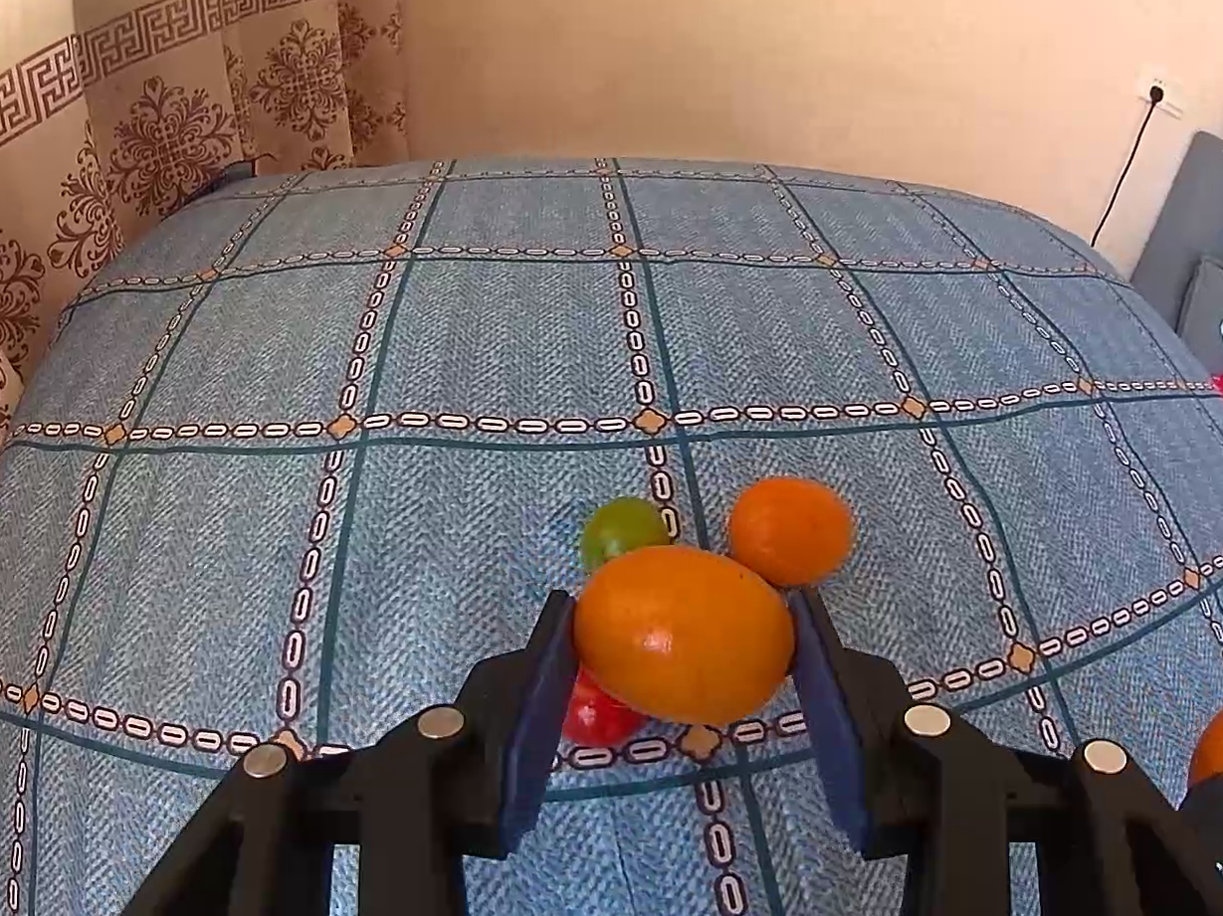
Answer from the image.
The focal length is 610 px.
Question: If the only one of the green fruit at x=626, y=526 and the smooth orange at x=681, y=634 left unmoved is the one nearest the lens, is the smooth orange at x=681, y=634 left unmoved? Format: JSON
Answer: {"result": "yes"}

Question: Suppose two copies of the blue checked cloth at x=310, y=454 slid sideways at the same speed in opposite directions. Which way, right or left, is the one that exits the photo first going? Format: JSON
Answer: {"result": "left"}

Question: If a sensor reports each object's distance from the lens in meters, which reading would be higher, the red tomato at x=598, y=723 or the smooth orange at x=681, y=634? Format: JSON
Answer: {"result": "the red tomato"}

Question: If the image is covered over from the top downward, is the green fruit at x=626, y=526 hidden before the red tomato at x=598, y=723? Format: JSON
Answer: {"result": "yes"}

